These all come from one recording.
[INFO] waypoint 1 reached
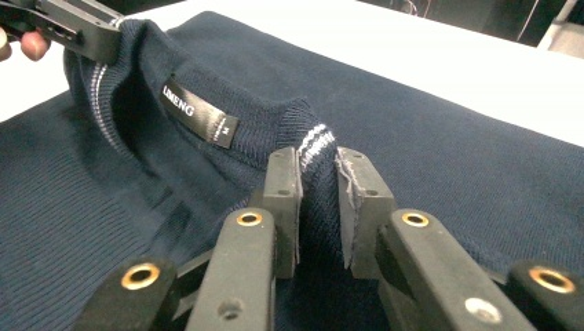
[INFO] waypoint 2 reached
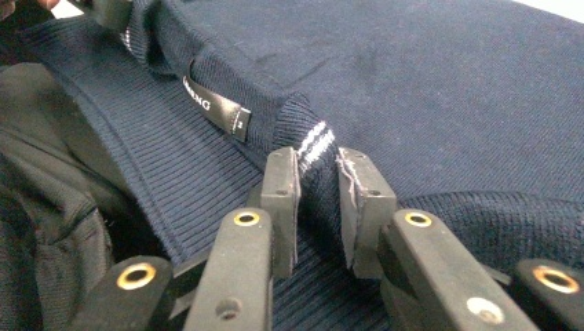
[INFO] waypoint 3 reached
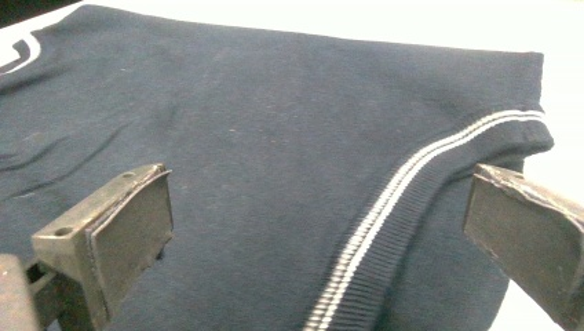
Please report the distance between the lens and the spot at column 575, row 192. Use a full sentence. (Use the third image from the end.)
From the look of it, the spot at column 575, row 192 is 0.191 meters from the camera.
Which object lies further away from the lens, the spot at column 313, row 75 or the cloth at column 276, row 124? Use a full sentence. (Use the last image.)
Depth comparison of the spot at column 313, row 75 and the cloth at column 276, row 124: the farther is the spot at column 313, row 75.
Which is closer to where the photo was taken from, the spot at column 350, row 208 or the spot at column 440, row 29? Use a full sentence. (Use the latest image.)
Looking at the spot at column 350, row 208 and the spot at column 440, row 29, what sits nearer the lens is the spot at column 350, row 208.
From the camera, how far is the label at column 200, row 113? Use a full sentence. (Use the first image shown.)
The label at column 200, row 113 appears at a camera distance of 0.155 meters.
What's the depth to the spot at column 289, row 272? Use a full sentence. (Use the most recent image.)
The depth of the spot at column 289, row 272 is 0.133 meters.
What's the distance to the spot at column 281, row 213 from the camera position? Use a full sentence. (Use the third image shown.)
The image puts the spot at column 281, row 213 at a depth of 0.150 meters.
